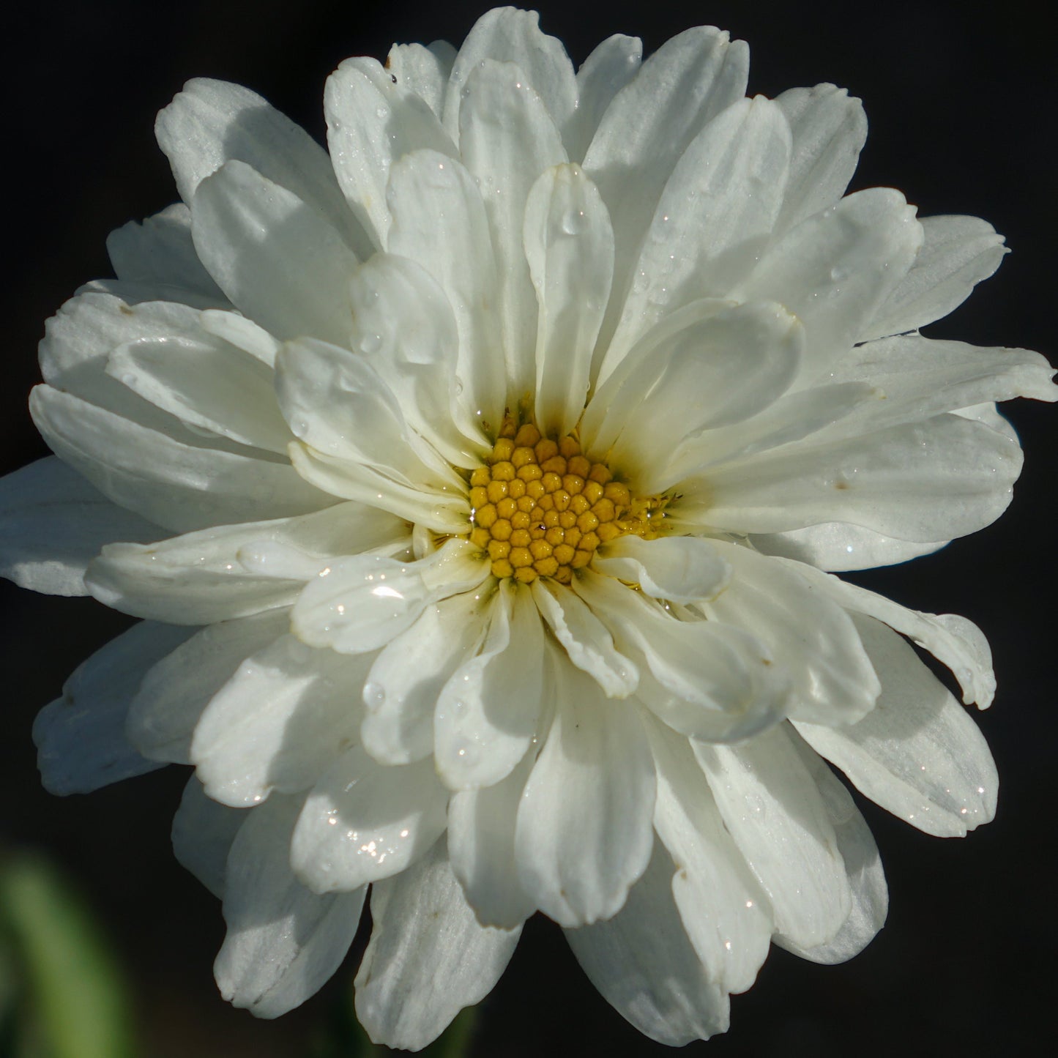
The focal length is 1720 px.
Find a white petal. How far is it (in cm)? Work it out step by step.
Position in the image: (507, 183)
Endpoints: (501, 62), (523, 392)
Apparent size = √((523 − 501)² + (392 − 62)²) = 331 px
True size ≈ 1.9 cm
Depth = focal length × true size / apparent size = 1720 × 1.9 / 331 = 9.9 cm
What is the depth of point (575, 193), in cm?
9.6
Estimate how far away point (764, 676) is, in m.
0.092
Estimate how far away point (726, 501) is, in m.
0.102
